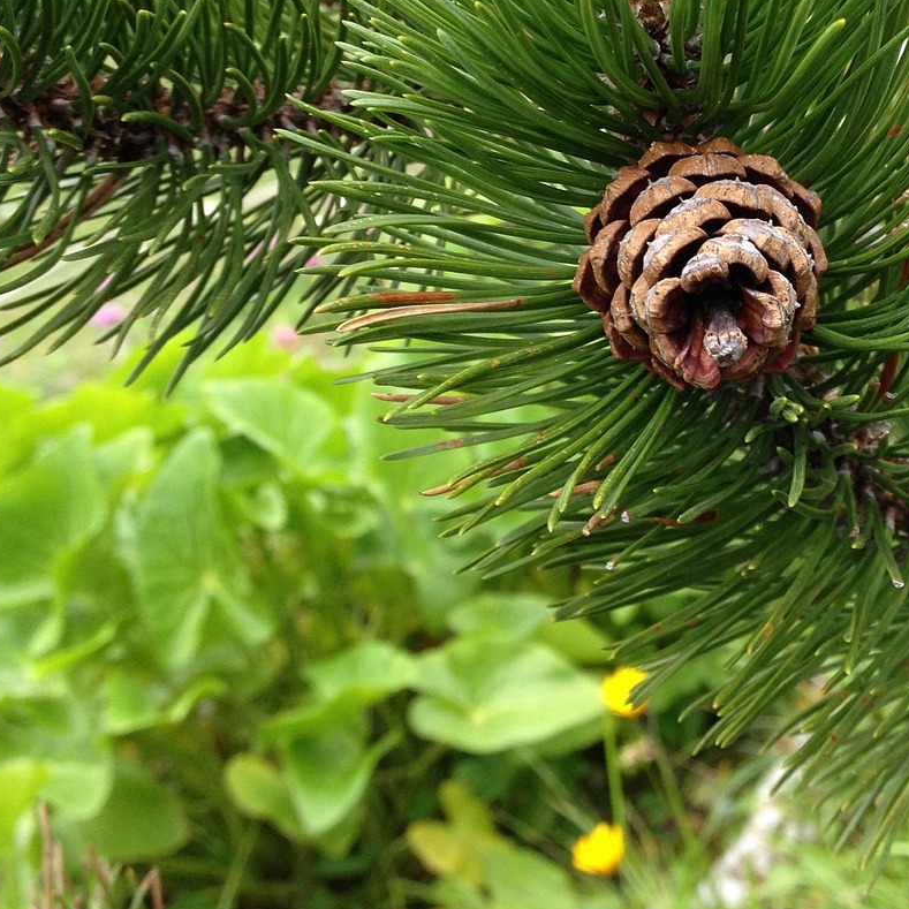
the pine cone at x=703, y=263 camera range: 23 cm
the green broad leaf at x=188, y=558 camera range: 77 cm
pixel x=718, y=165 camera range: 24 cm
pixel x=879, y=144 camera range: 25 cm
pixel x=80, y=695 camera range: 80 cm
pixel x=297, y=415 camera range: 82 cm
